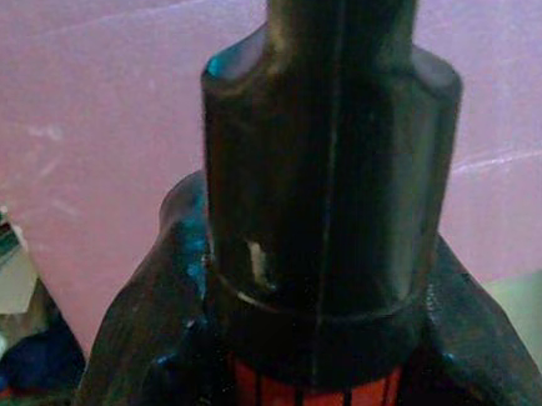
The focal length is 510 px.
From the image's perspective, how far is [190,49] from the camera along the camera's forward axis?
12.17 inches

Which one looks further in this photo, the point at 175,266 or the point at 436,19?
the point at 436,19

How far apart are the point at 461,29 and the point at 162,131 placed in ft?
0.697

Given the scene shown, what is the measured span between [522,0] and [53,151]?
1.088ft

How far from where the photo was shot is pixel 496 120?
374mm

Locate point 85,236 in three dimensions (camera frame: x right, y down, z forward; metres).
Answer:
(-0.135, 0.024, 0.364)

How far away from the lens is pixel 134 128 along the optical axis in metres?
0.329

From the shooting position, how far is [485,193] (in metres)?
0.405

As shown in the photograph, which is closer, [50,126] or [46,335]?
[50,126]

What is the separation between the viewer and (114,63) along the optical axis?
306 mm

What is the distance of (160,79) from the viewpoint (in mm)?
316

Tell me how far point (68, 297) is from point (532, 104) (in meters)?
0.382

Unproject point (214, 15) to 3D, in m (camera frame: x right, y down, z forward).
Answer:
(-0.035, -0.116, 0.301)

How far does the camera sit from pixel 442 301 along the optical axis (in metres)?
0.064

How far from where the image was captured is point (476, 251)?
1.428 ft

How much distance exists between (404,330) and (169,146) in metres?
0.298

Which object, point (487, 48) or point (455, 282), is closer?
point (455, 282)
